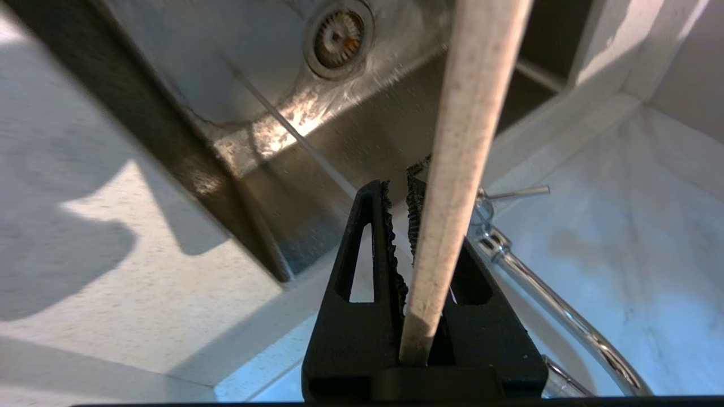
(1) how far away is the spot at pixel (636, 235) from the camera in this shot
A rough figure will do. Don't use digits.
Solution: sixty centimetres
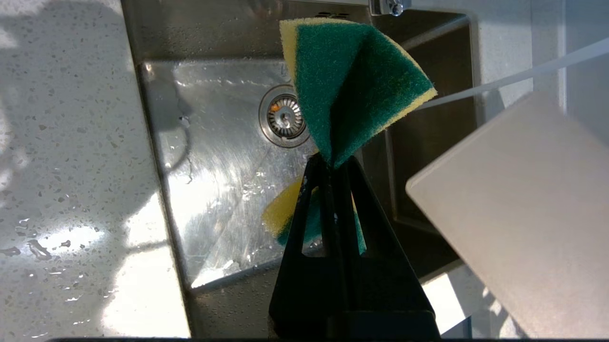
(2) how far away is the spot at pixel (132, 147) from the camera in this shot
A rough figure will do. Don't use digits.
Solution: twenty-six centimetres
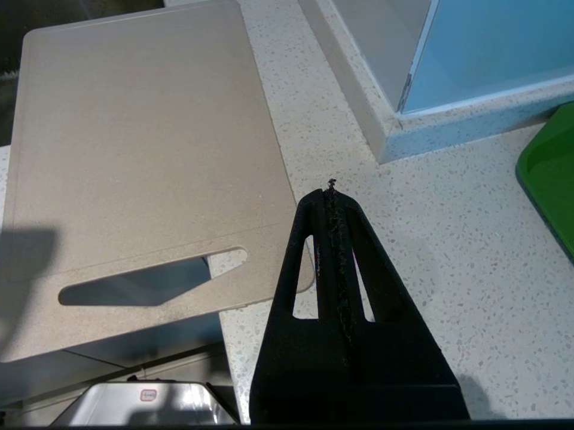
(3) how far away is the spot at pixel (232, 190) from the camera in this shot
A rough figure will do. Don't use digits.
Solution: thirty-six centimetres
